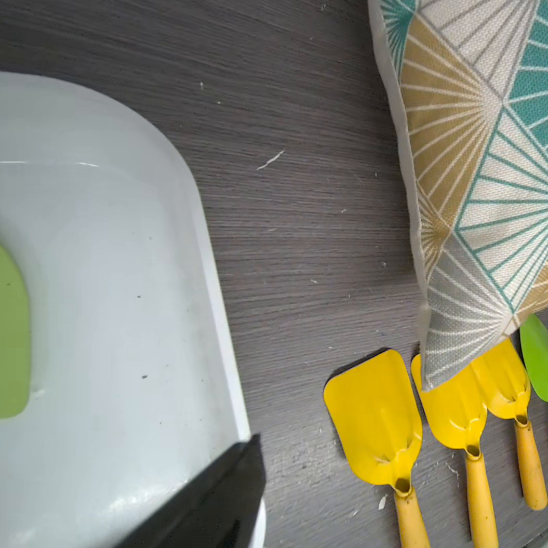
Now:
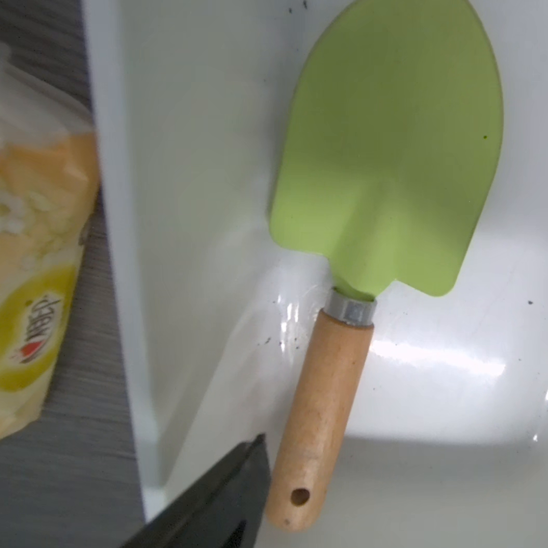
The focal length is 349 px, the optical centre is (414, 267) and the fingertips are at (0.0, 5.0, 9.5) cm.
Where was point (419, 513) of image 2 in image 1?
out of view
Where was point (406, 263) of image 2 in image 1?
out of view
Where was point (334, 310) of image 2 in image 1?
out of view
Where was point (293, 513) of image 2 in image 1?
out of view
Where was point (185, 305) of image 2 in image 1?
out of view
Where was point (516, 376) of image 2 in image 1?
[167, 437]
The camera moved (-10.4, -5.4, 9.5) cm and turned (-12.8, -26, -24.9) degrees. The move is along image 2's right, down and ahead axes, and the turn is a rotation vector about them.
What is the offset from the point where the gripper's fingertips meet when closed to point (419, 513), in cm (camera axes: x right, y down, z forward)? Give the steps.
In image 1: out of view, so can't triangulate
Estimated depth ≈ 16.7 cm
Right of the camera ≈ 0.2 cm
Down from the camera ≈ 11.1 cm
Offset = (right, down, depth) − fingertips = (0.2, 11.1, 16.7) − (0.0, 5.0, 9.5) = (0.2, 6.1, 7.2) cm
Is that point where the fingertips would close? no
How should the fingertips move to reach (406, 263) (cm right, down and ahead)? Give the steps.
In image 1: out of view, so can't triangulate
Estimated depth ≈ 13.1 cm
Right of the camera = (x − centre x) × depth ÷ focal length = (406 − 414) × 13.1 ÷ 349 = -0.3 cm
Down from the camera = (y − centre y) × depth ÷ focal length = (263 − 267) × 13.1 ÷ 349 = -0.2 cm
Offset = (right, down, depth) − fingertips = (-0.3, -0.2, 13.1) − (0.0, 5.0, 9.5) = (-0.3, -5.2, 3.6) cm
Is that point where the fingertips would close? no
